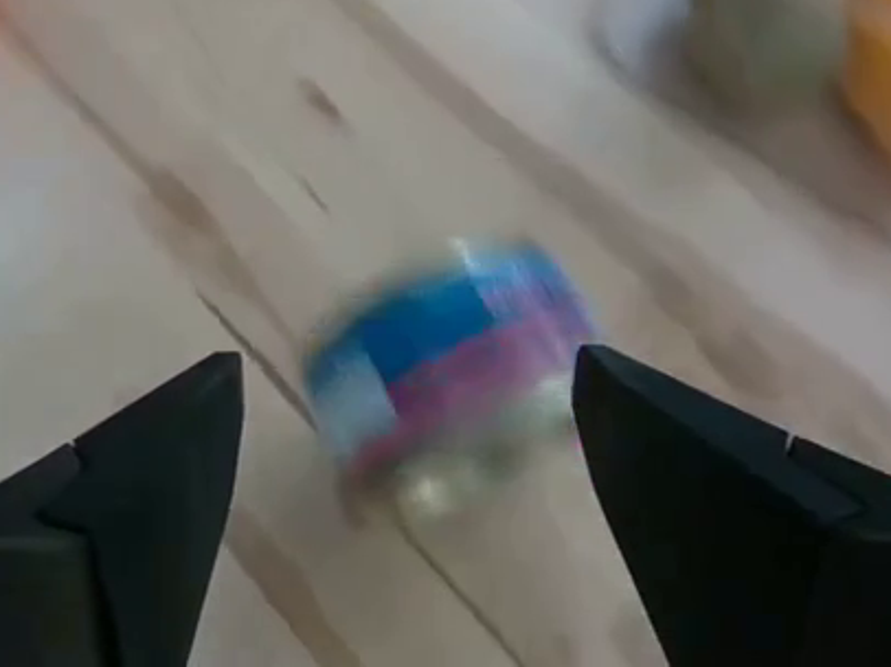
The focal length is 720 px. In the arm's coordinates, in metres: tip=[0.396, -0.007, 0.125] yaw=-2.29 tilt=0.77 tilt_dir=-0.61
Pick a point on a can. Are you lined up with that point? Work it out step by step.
Can: pixel (448, 371)
Spot straight below the gripper: (429, 441)
Error right in the image ≈ 0.005 m
Error up in the image ≈ 0.015 m
Image right, in the arm's axes = (cos(yaw), sin(yaw)) = (cos(-2.29), sin(-2.29)) = (-0.659, -0.752)
Image up, in the arm's axes = (-sin(yaw), cos(yaw)) = (0.752, -0.659)
Move = error right × image right + error up × image up = 0.005 × (-0.659, -0.752) + 0.015 × (0.752, -0.659) = (0.008, -0.014) m
New position = tip + move = (0.396, -0.007) + (0.008, -0.014) = (0.404, -0.021) m
Distance to move = √(0.008² + (-0.014)²) = 0.016 m
Lined up (within 0.02 m)? 0.016 < 0.02, so yes
